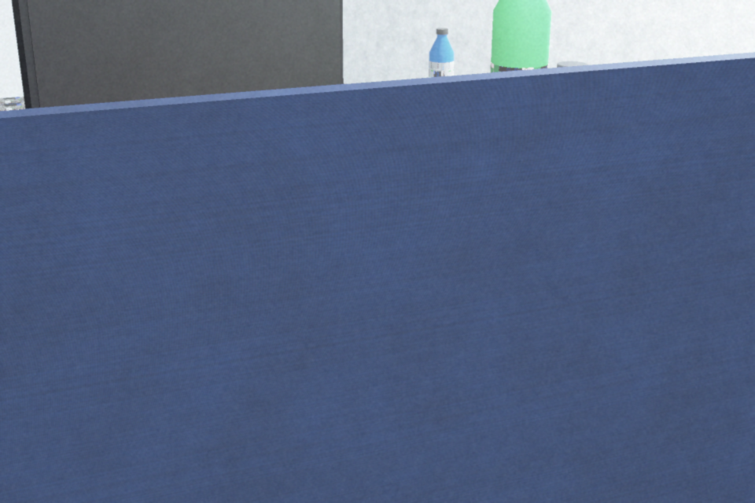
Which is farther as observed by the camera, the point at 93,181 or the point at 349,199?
the point at 349,199

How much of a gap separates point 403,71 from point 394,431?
4696 mm

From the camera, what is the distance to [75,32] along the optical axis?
2.937ft

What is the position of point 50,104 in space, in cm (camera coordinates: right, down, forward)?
(-28.5, -12.8, 88.4)

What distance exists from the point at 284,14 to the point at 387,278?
533mm

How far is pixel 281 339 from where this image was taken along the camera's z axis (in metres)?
0.758

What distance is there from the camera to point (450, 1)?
5.025 meters

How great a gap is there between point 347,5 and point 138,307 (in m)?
5.067

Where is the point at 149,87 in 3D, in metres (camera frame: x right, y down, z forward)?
(-0.225, -0.162, 0.999)

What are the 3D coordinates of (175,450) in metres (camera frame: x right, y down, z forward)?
(-0.151, 0.149, 0.758)

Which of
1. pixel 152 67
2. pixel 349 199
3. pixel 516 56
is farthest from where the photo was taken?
pixel 516 56

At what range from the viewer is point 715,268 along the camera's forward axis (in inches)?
34.97

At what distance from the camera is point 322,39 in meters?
1.286

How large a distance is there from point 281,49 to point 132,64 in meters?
0.269

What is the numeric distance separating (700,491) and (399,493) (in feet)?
1.066

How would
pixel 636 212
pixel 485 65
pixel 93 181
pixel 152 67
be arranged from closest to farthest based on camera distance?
pixel 93 181, pixel 636 212, pixel 152 67, pixel 485 65

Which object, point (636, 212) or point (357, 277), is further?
point (636, 212)

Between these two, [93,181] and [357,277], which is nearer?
[93,181]

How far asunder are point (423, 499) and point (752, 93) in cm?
43.7

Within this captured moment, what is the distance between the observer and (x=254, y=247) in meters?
0.724

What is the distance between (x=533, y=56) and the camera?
1.510 m

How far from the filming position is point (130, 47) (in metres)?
0.965

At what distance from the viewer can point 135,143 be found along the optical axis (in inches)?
26.27
